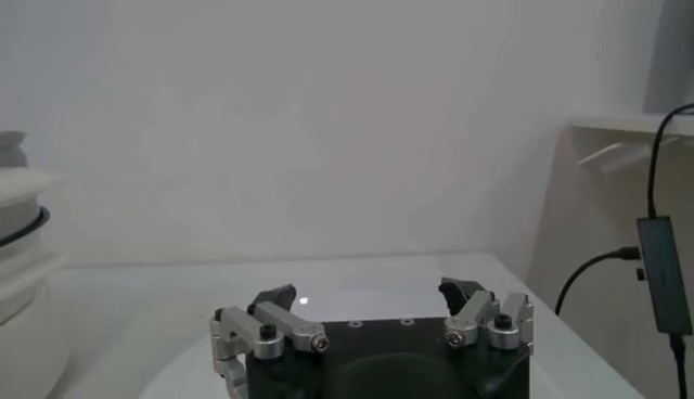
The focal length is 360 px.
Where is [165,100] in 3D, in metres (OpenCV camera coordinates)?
(-0.267, -0.153, 0.513)

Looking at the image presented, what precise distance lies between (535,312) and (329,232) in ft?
1.013

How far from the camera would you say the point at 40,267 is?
0.257 meters

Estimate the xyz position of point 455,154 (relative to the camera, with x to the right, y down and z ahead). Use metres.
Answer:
(0.161, -0.078, 0.543)

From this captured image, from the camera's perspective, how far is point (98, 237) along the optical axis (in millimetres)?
565

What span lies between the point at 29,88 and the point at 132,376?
445mm

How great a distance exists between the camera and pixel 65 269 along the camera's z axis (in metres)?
0.574

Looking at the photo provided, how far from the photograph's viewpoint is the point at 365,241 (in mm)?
582

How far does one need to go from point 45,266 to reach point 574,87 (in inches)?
25.41

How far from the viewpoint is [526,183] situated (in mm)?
556

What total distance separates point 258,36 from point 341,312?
38.6 centimetres

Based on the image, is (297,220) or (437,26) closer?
(437,26)

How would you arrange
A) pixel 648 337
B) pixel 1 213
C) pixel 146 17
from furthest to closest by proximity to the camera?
pixel 648 337, pixel 146 17, pixel 1 213

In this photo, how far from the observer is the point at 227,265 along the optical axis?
57.6cm

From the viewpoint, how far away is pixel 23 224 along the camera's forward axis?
0.268 meters

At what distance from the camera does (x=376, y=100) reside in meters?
0.519

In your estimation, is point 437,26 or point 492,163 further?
point 492,163

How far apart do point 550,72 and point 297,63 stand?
363 millimetres

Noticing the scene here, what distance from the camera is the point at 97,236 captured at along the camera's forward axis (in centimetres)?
56.4

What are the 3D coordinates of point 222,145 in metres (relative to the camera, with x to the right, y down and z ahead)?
(-0.190, -0.090, 0.534)

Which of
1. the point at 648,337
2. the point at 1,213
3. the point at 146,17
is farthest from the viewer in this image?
the point at 648,337

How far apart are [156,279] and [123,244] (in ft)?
0.319

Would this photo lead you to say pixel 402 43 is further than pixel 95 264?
No
